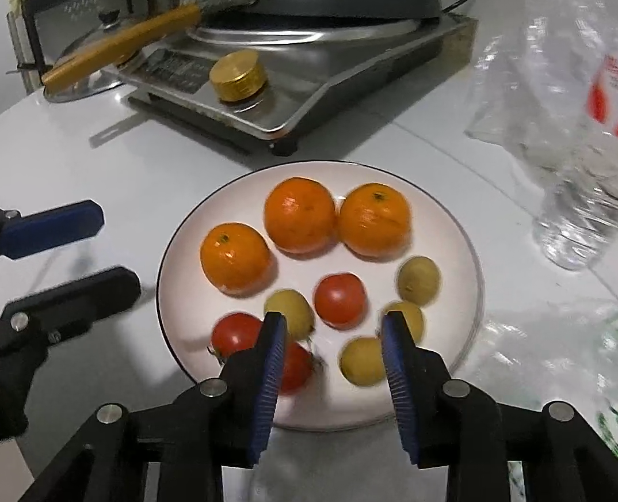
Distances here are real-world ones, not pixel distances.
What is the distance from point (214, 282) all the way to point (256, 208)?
6.5 cm

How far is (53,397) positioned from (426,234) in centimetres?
26.0

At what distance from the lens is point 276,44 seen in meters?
0.283

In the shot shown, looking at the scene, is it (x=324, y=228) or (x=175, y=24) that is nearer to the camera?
(x=324, y=228)

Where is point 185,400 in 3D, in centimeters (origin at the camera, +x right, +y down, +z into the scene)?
(-3.1, 3.7, 7.8)

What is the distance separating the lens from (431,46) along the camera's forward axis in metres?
0.378

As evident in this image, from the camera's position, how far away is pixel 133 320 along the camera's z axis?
203mm

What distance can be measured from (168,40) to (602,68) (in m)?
0.405

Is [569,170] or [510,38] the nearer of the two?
[569,170]

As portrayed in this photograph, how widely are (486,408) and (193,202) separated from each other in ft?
0.826

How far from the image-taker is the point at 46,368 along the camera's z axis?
176mm

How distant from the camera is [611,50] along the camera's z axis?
119 mm

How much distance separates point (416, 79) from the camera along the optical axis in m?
0.411

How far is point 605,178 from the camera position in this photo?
0.512 feet

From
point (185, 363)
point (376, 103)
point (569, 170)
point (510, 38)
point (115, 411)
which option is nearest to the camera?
point (115, 411)

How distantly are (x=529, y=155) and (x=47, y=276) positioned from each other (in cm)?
44.4

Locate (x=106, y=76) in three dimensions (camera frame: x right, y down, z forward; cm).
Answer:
(-35.3, -28.8, 48.2)

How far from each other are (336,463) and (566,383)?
13.4cm

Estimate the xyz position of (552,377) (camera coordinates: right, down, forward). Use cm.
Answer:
(13.2, 7.3, 15.3)

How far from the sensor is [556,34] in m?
0.191

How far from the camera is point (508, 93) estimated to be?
0.871 feet

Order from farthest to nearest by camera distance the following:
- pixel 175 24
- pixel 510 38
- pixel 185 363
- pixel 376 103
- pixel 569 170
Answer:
pixel 376 103 → pixel 175 24 → pixel 510 38 → pixel 569 170 → pixel 185 363

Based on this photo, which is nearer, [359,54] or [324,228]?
[324,228]
